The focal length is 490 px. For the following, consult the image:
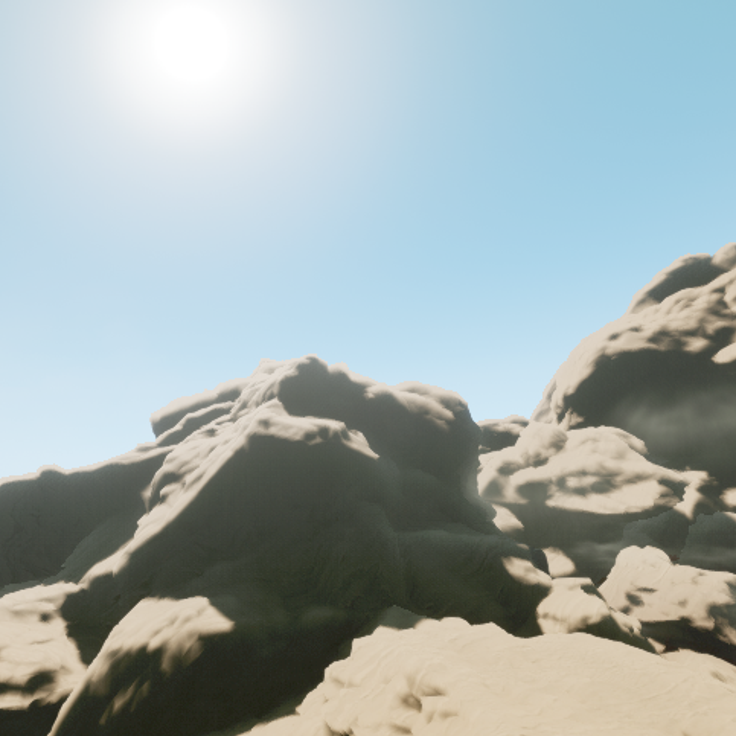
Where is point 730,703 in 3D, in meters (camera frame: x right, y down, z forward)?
(19.76, 18.38, 23.51)

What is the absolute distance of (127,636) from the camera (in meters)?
32.1

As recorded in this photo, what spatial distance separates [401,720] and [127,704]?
1746 centimetres

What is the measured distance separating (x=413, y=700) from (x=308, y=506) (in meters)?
24.1

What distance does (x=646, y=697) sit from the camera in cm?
2359

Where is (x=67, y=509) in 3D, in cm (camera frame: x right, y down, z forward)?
(-3290, 1620, 5525)

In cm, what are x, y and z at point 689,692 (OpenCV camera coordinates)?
(1776, 1805, 2406)

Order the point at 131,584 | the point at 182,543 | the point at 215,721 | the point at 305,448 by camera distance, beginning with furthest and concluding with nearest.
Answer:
the point at 305,448 > the point at 182,543 > the point at 131,584 > the point at 215,721

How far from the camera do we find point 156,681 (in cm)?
2884

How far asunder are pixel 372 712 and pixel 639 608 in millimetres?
44478

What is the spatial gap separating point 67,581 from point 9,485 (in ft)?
64.3

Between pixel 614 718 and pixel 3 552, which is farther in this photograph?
pixel 3 552

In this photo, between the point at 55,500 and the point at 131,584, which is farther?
the point at 55,500

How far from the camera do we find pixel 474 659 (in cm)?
2824

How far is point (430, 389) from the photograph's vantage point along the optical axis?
3020 inches

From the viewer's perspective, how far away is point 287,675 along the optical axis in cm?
3250

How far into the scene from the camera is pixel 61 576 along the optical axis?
144ft

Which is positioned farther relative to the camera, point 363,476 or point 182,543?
point 363,476

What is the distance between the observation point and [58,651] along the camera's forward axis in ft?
112

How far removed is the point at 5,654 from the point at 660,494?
7832 cm

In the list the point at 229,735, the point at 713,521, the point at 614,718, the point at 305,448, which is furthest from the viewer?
the point at 713,521

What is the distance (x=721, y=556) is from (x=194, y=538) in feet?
239

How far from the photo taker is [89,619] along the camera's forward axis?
39.3 m
